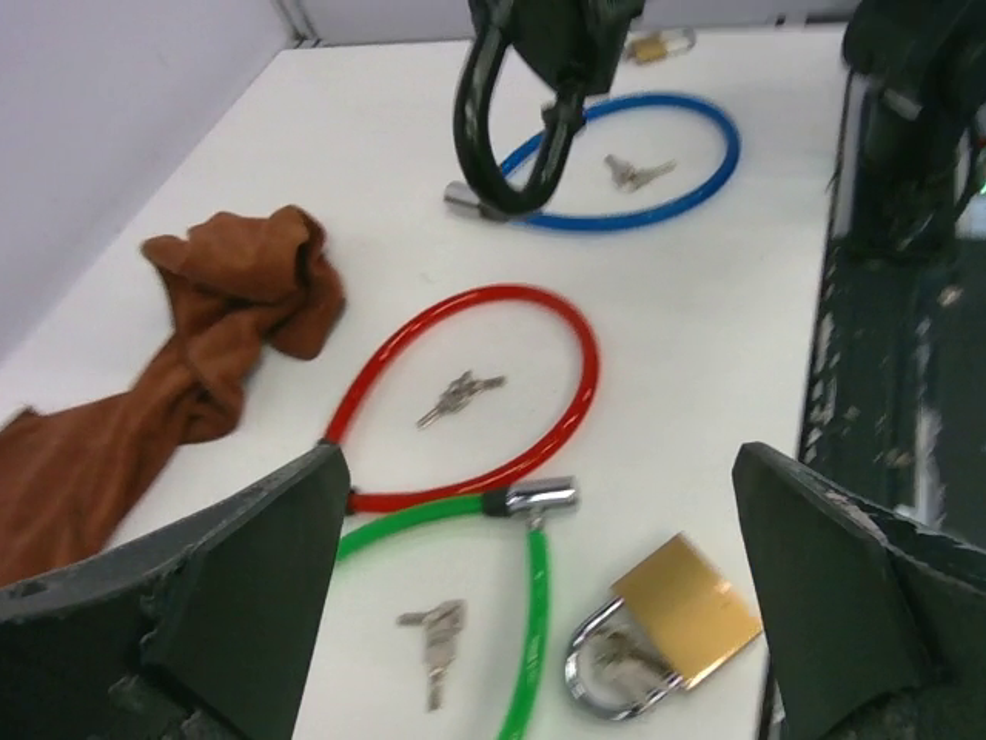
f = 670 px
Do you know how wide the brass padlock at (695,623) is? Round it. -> roughly 6 centimeters
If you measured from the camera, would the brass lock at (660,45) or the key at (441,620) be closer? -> Pretty sure it's the key.
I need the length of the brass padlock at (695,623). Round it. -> Looks like 10 centimeters.
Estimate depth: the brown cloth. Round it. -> Maybe 51 centimeters.
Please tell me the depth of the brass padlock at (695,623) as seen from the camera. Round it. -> Approximately 34 centimeters.
